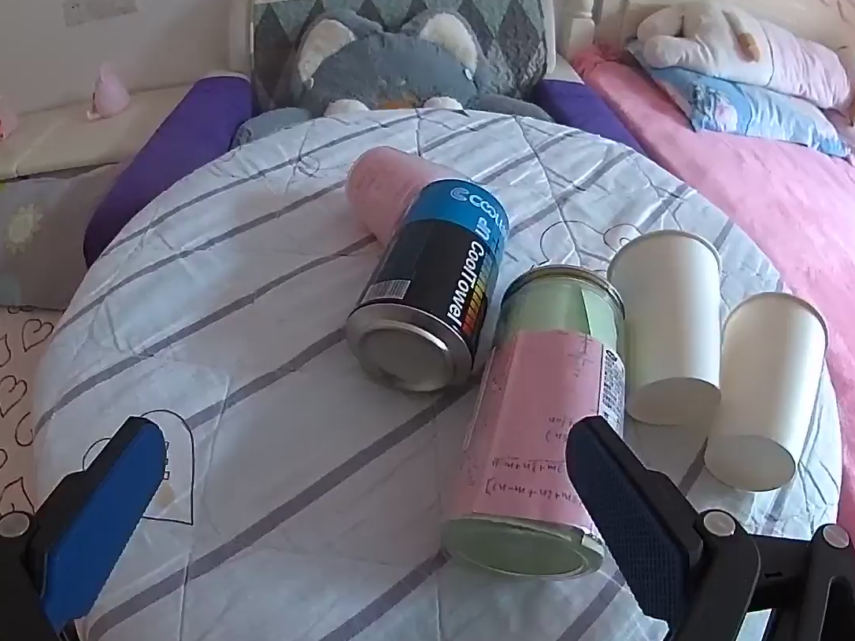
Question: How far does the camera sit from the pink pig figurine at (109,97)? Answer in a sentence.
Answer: Relative to the camera, the pink pig figurine at (109,97) sits at a depth of 113.4 cm.

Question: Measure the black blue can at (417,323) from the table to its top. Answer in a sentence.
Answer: The black blue can at (417,323) stands 5.9 cm high.

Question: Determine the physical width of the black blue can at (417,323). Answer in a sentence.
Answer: The width across the black blue can at (417,323) works out to 6.0 cm.

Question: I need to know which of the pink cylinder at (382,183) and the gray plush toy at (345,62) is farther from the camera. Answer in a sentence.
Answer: Comparing how far the pink cylinder at (382,183) and the gray plush toy at (345,62) are from the camera, the farther is the gray plush toy.

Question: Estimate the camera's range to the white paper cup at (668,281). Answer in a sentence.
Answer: The distance from the camera to the white paper cup at (668,281) is 21.8 cm.

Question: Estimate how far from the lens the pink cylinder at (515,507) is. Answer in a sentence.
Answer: The camera's distance to the pink cylinder at (515,507) comes out to 14.4 cm.

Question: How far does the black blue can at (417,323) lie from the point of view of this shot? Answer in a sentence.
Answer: The black blue can at (417,323) sits 21.6 cm from the camera.

